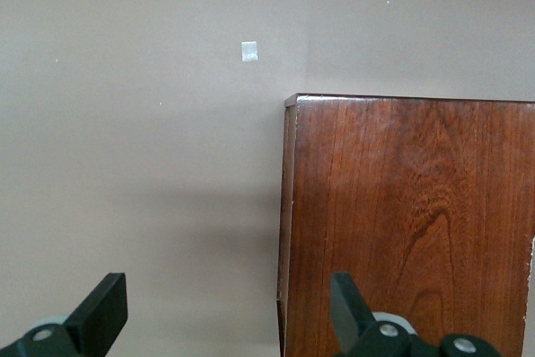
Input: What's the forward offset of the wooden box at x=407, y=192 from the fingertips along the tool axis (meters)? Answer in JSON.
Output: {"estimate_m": 0.197}
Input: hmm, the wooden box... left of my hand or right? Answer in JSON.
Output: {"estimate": "right"}
